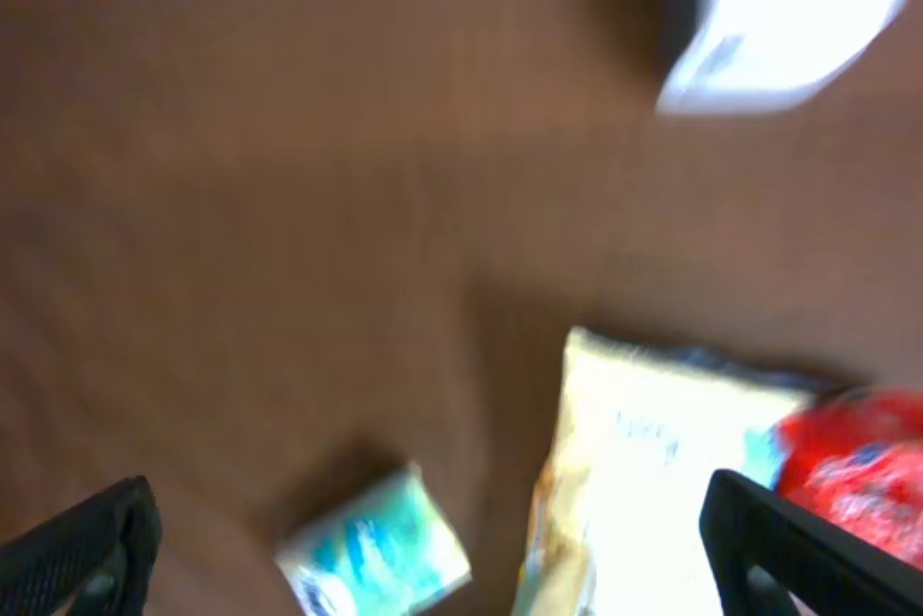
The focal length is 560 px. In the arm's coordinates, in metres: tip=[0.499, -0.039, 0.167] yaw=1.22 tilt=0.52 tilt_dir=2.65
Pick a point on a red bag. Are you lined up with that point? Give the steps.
Red bag: pixel (882, 471)
Going straight down, the gripper lands at: (403, 398)
Gap right in the picture ≈ 0.209 m
Gap up in the picture ≈ -0.026 m
Picture right, in the arm's axes = (cos(yaw), sin(yaw)) = (cos(1.22), sin(1.22)) = (0.344, 0.939)
Picture up, in the arm's axes = (-sin(yaw), cos(yaw)) = (-0.939, 0.344)
Move = gap right * picture right + gap up * picture up = 0.209 * (0.344, 0.939) + (-0.026) * (-0.939, 0.344) = (0.096, 0.187) m
New position = tip + move = (0.499, -0.039) + (0.096, 0.187) = (0.595, 0.148) m
Distance to move = sqrt(0.096^2 + 0.187^2) = 0.210 m
Lined up (within 0.02 m)? 0.210 >= 0.02, so no
